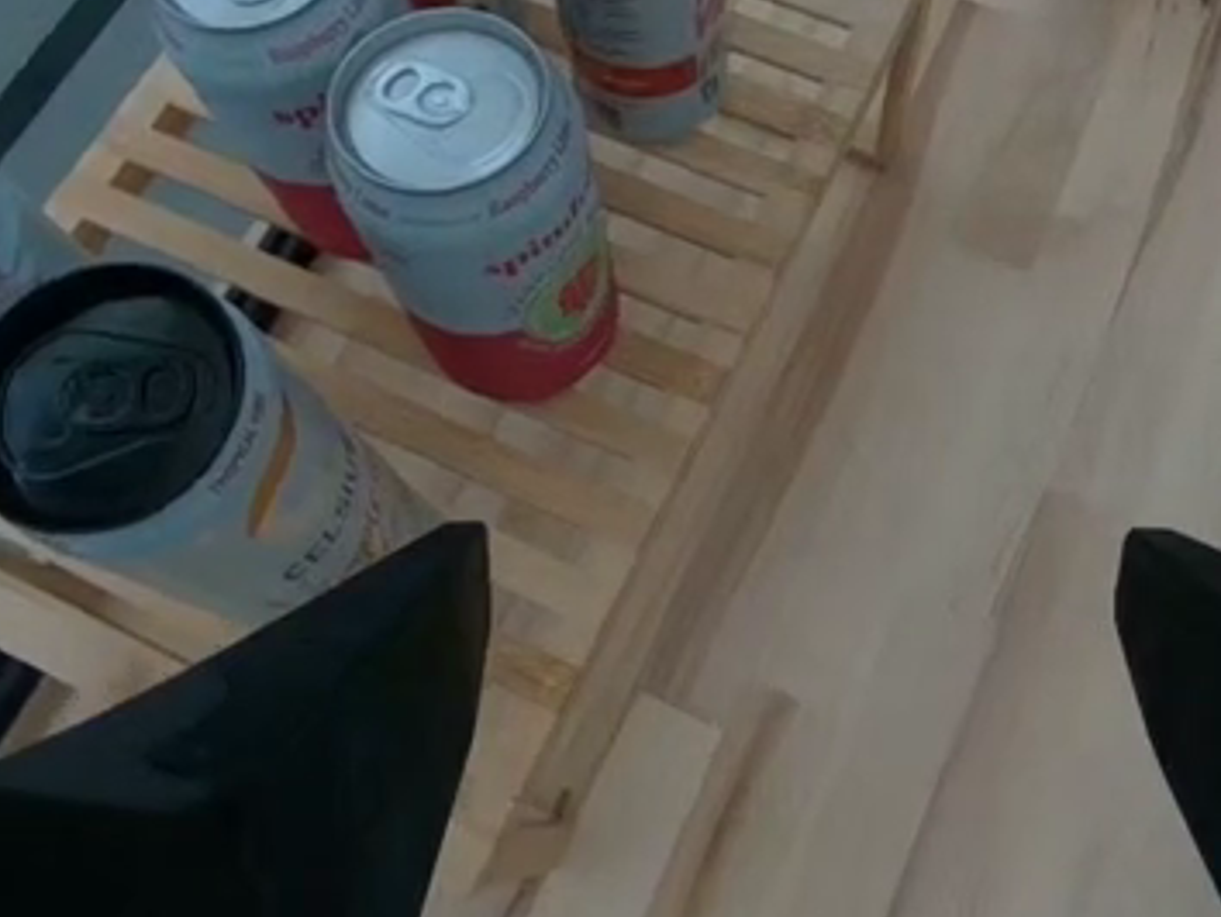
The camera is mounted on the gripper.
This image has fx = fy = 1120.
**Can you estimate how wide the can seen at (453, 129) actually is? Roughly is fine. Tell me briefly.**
The physical width of the can seen at (453, 129) comes out to 6 cm.

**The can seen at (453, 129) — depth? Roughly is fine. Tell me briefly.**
The camera sees the can seen at (453, 129) at a depth of 27 cm.

